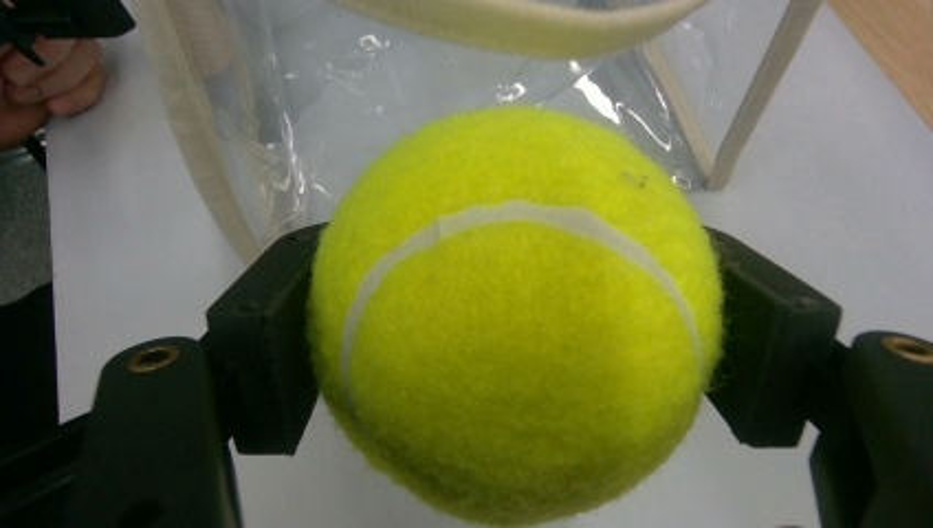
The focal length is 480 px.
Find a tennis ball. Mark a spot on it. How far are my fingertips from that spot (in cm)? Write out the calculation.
Where the fingertips would meet: at (503, 291), depth ≈ 11.2 cm
Tennis ball: at (516, 291), depth ≈ 6.2 cm
Forward = object depth − fingertip depth = 6.2 − 11.2 = -5.0 cm
Right of the fingertips ≈ -0.2 cm
Down from the fingertips ≈ -0.3 cm
Distance = √(forward² + right² + down²) = √((-5.0)² + (-0.2)² + (-0.3)²) = 5.0 cm
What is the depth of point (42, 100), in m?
0.30
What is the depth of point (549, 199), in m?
0.07
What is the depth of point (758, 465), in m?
0.22
